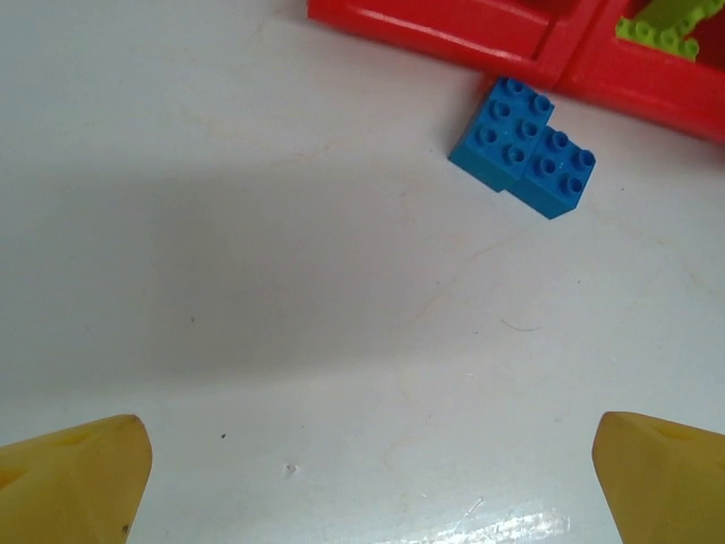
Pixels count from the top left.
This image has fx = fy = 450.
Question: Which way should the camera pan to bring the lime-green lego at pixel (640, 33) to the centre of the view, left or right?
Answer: Right.

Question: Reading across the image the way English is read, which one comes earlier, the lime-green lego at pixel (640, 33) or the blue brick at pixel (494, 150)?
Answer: The blue brick.

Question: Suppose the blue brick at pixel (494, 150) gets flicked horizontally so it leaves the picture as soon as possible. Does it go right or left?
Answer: Right.

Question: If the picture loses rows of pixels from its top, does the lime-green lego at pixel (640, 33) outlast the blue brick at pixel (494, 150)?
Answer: No.

